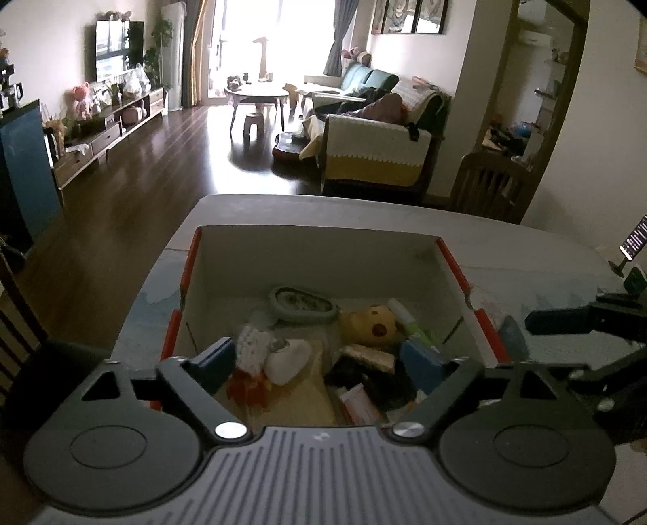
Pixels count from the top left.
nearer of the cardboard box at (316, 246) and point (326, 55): The cardboard box at (316, 246).
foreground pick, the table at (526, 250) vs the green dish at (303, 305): The green dish.
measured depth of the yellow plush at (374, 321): 28.7 cm.
